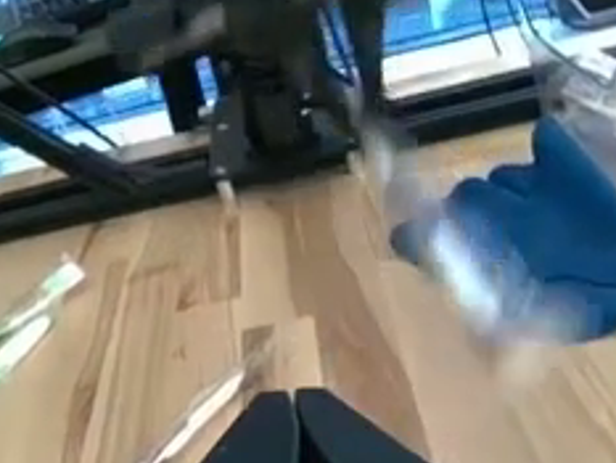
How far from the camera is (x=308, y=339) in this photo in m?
0.495

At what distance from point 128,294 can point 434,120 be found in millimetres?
289

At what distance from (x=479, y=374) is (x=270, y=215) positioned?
0.849 feet

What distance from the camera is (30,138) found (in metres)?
0.699

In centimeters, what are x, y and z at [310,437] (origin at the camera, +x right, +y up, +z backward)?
(0.0, -2.1, -8.8)

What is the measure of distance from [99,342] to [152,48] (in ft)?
0.696

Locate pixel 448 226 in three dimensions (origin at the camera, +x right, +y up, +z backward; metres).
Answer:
(0.090, 0.003, -0.577)

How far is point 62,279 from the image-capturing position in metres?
0.604

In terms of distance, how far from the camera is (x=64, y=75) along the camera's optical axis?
1.036 m

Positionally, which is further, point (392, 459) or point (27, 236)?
point (27, 236)

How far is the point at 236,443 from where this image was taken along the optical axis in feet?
0.280

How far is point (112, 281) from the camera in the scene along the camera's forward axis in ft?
2.009

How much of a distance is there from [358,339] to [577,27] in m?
0.388

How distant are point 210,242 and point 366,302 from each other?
16.4 centimetres

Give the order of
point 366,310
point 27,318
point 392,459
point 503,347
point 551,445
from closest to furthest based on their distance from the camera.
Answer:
point 392,459 → point 551,445 → point 503,347 → point 366,310 → point 27,318

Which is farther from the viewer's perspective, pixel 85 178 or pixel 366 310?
pixel 85 178

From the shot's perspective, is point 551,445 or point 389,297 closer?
point 551,445

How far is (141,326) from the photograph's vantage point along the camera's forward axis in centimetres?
54.6

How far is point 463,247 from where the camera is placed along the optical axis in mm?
548

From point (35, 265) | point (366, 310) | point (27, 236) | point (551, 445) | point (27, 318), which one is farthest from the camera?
point (27, 236)

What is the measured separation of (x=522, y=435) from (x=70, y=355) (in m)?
0.282

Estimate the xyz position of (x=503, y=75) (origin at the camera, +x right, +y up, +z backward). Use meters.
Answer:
(0.163, 0.131, -0.753)

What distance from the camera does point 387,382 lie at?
0.445 meters
